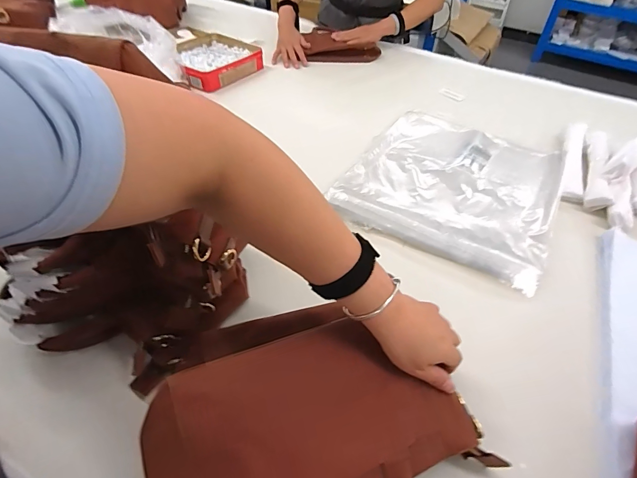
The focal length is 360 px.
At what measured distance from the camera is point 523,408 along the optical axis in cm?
44.4

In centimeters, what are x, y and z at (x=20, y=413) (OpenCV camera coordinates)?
(-33.0, 19.5, 44.3)

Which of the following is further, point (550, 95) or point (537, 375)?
point (550, 95)

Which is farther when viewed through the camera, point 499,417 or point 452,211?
point 452,211

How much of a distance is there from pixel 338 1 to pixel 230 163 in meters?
1.400

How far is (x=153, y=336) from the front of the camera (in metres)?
0.455

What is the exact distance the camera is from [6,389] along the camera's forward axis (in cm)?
45.4

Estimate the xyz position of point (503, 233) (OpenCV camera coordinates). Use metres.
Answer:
(0.344, -0.011, 0.638)

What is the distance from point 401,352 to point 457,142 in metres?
0.659

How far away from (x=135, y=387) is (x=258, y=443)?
0.793 feet

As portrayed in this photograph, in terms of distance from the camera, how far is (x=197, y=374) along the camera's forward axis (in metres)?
0.336

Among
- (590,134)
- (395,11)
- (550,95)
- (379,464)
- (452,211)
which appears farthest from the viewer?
(395,11)

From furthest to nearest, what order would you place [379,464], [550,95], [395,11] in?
[395,11] → [550,95] → [379,464]

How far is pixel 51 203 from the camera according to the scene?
0.650ft

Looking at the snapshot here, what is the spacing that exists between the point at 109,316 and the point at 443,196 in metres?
0.600

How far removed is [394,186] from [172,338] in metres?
0.484

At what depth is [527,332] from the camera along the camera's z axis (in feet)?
1.664

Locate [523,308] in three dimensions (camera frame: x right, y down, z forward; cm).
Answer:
(31.9, 10.7, 53.2)

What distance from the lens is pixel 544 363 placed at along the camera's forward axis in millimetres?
473

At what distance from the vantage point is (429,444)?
353 mm

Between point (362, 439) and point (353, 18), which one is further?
point (353, 18)

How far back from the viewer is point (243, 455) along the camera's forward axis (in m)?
0.294

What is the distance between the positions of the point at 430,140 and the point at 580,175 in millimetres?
338
